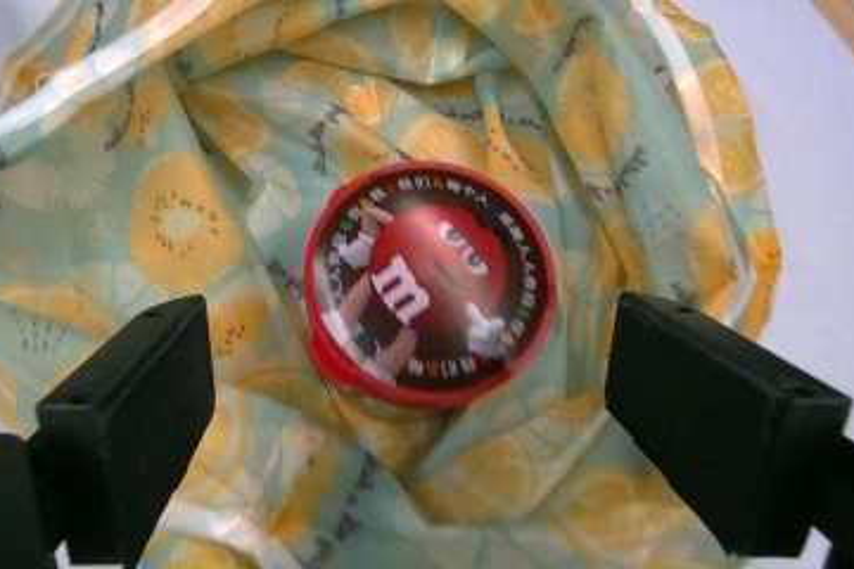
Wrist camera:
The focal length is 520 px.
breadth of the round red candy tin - 6.3 cm
